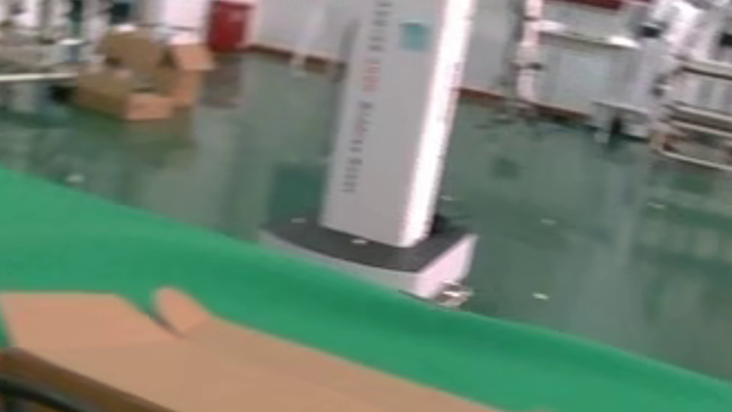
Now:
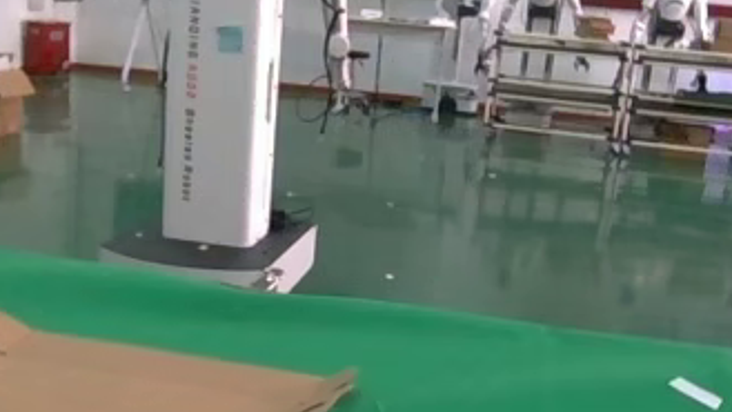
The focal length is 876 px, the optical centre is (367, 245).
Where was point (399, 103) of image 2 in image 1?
[565, 119]
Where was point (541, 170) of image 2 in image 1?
[708, 206]
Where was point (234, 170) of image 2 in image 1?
[399, 168]
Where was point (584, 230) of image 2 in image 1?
out of view
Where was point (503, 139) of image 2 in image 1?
[672, 169]
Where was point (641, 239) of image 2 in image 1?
out of view
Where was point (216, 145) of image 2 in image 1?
[385, 142]
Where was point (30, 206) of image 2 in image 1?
[194, 177]
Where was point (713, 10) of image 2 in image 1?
out of view
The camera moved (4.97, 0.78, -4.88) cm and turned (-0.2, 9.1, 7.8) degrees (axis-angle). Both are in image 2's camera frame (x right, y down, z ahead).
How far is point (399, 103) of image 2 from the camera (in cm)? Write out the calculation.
Match in image 1: (565, 119)
Lens distortion: small
Without the rotation = (565, 119) rotated by (0.2, -9.1, -7.8) degrees = (405, 103)
Parallax in x = 405 - 399 = 6 px, too small to triangulate
Depth ≈ 660.2 cm
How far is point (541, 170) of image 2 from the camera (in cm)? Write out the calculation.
Match in image 1: (708, 206)
Lens distortion: small
Without the rotation = (708, 206) rotated by (0.2, -9.1, -7.8) degrees = (548, 170)
Parallax in x = 548 - 541 = 7 px, too small to triangulate
Depth ≈ 527.2 cm
